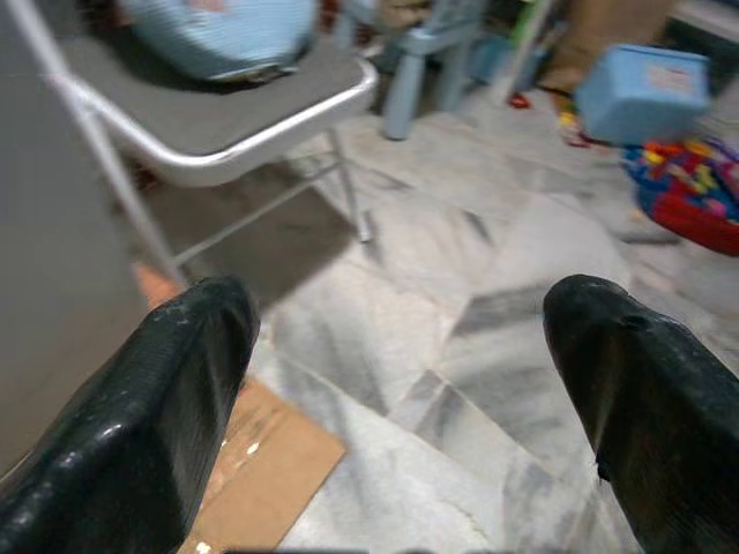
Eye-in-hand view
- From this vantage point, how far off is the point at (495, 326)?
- 969 mm from the camera.
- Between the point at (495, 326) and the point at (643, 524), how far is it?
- It's about 924 mm.
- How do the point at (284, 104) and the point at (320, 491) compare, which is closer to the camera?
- The point at (284, 104) is in front.
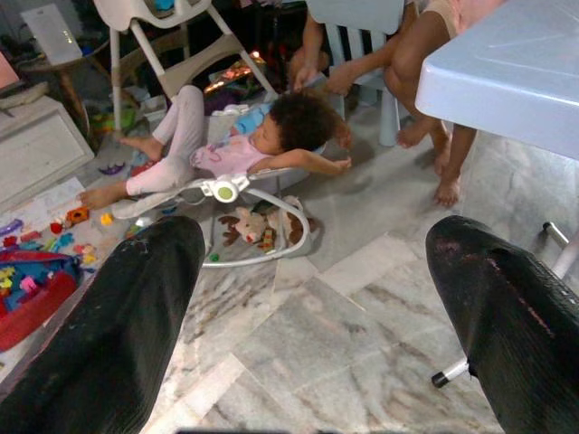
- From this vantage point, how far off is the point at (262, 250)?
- 1127 mm from the camera.
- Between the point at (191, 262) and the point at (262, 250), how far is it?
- It's about 1039 mm.
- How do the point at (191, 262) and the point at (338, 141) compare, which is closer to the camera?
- The point at (191, 262) is in front.
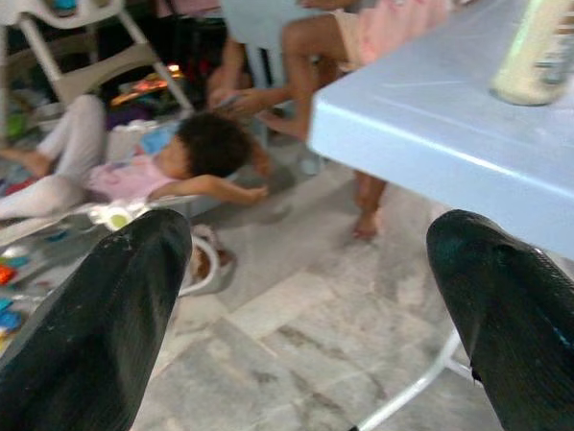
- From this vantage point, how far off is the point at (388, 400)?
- 798 mm from the camera.
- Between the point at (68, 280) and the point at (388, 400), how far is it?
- It's about 854 mm.
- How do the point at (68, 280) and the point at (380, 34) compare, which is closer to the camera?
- The point at (68, 280) is in front.
